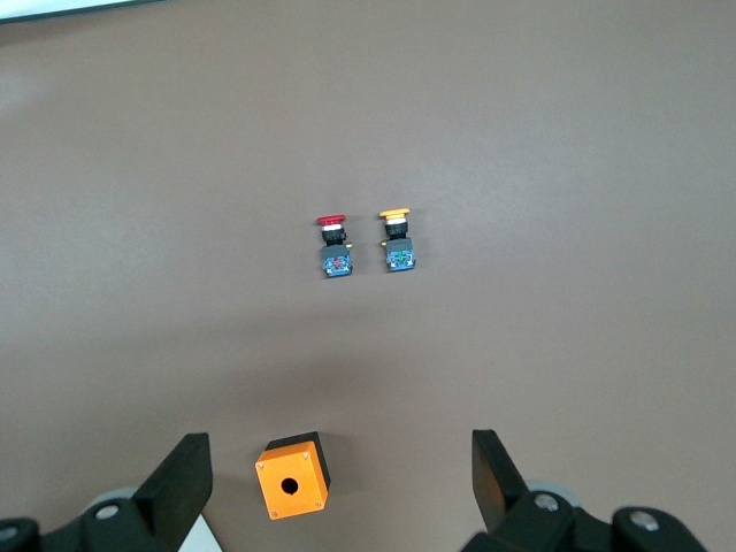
Input: distance gripper fingertips→the orange box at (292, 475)? I need it in m. Return JSON.
Output: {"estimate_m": 0.439}
